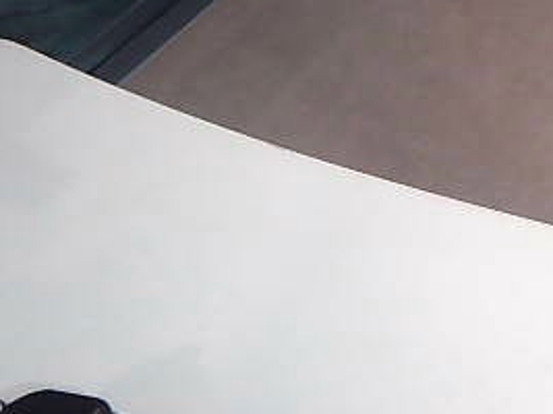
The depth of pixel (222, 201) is eighteen inches.
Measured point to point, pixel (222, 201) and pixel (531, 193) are forty inches apart.
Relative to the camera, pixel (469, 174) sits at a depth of fifty-eight inches.
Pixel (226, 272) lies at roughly seventeen inches from the camera.
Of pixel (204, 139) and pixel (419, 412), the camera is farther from pixel (204, 139).
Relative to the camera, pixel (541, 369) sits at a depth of fourteen inches.
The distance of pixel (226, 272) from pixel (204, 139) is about four inches.
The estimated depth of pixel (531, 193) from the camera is fifty-five inches.
